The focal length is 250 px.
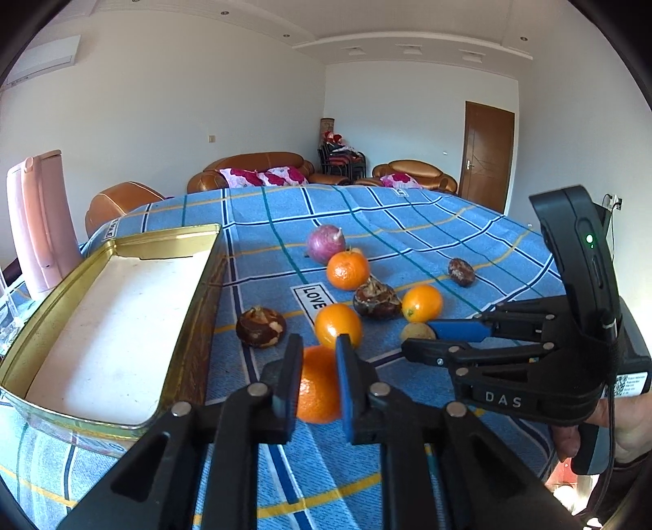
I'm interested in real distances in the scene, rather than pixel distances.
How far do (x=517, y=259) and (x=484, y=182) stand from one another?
410.3cm

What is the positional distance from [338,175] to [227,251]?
3816 millimetres

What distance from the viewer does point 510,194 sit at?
3086mm

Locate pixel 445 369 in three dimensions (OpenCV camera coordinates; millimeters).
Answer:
(98, 71, 167)

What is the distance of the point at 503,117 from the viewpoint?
2.546 meters

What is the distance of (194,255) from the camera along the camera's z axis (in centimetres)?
31.9

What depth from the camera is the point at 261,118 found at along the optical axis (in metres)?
2.863

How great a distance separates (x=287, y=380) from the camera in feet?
0.273

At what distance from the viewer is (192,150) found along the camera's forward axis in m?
2.220

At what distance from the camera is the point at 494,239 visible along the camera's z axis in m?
0.389

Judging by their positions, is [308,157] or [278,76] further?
[308,157]

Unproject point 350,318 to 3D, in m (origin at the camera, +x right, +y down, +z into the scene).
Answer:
(0.023, 0.029, 0.179)

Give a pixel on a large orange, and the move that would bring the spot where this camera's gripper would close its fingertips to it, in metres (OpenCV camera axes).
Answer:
(317, 387), offset (-0.001, 0.020, -0.013)

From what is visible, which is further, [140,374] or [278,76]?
[278,76]

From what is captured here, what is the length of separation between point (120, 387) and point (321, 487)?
6.08 inches

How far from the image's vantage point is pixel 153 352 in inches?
6.49

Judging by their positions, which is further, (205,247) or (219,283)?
(205,247)

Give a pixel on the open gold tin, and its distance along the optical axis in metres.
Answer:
(204, 285), 0.187 metres

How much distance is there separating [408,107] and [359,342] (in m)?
4.477
